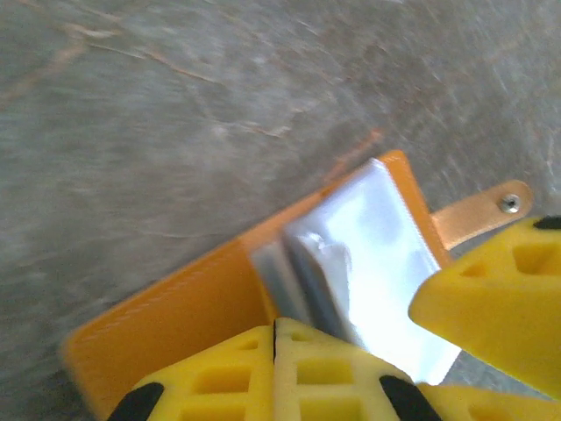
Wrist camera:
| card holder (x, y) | x=166, y=324 |
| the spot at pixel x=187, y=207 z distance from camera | 11.6 centimeters |
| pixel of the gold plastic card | Not in the image |
